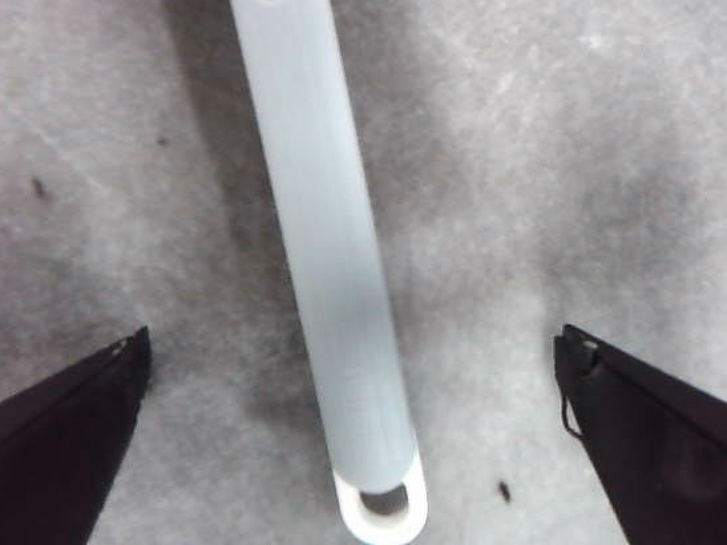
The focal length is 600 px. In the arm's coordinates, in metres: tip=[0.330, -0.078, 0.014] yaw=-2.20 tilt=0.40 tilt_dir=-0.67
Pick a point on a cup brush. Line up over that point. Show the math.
Cup brush: pixel (319, 238)
Spot straight below the gripper: (355, 348)
Offset right in the image ~ -0.007 m
Offset up in the image ~ 0.023 m
Image right, in the arm's axes = (cos(yaw), sin(yaw)) = (cos(-2.20), sin(-2.20)) = (-0.589, -0.808)
Image up, in the arm's axes = (-sin(yaw), cos(yaw)) = (0.808, -0.589)
Move = offset right * image right + offset up * image up = -0.007 * (-0.589, -0.808) + 0.023 * (0.808, -0.589) = (0.023, -0.008) m
Target = tip + move = (0.330, -0.078) + (0.023, -0.008) = (0.353, -0.086) m
Distance to move = sqrt(0.023**2 + (-0.008)**2) = 0.024 m
Already lined up (within 0.02 m)? 0.024 >= 0.02, so no
